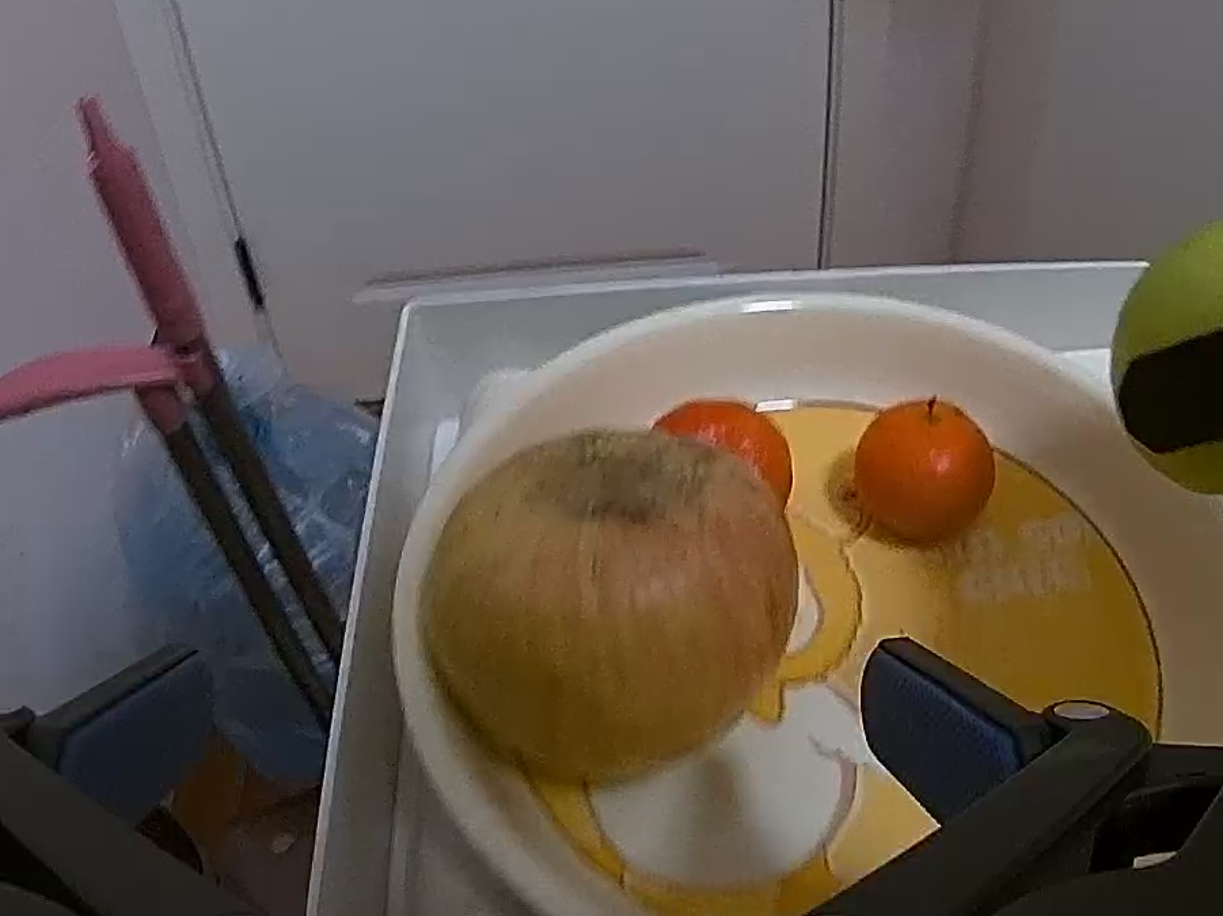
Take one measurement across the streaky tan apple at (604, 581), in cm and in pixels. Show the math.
Physical span ≈ 6.9 cm
Edges: (546, 440), (679, 763)
Span in the image = √((679 − 546)² + (763 − 440)²) = 349 px
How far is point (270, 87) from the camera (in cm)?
114.5
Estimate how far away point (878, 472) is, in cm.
24.3
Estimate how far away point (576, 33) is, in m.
1.107
